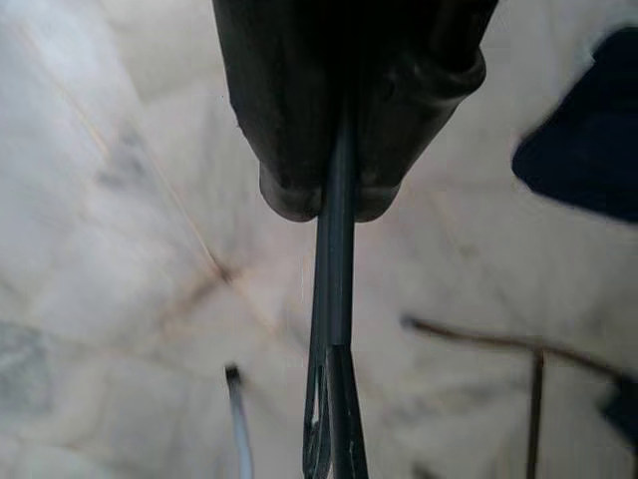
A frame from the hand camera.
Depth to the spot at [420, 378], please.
803 mm
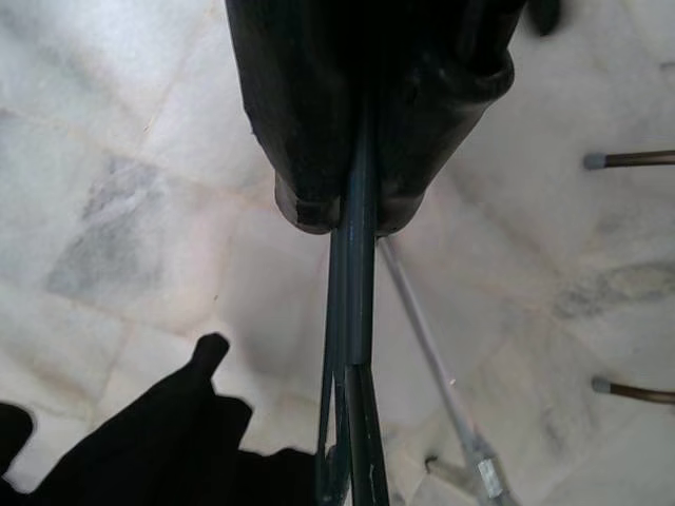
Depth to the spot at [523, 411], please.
745 mm
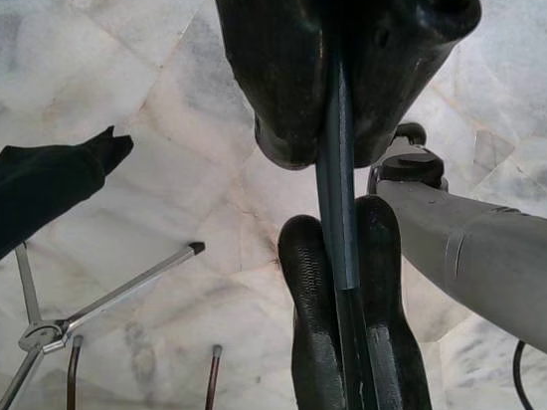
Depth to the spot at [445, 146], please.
818 mm
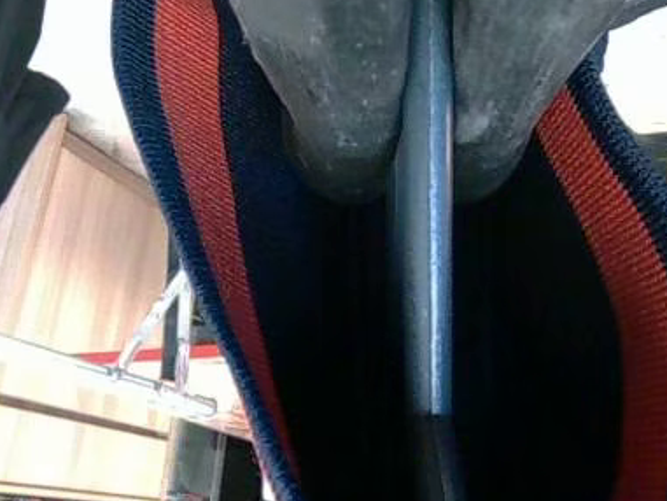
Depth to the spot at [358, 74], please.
66 mm
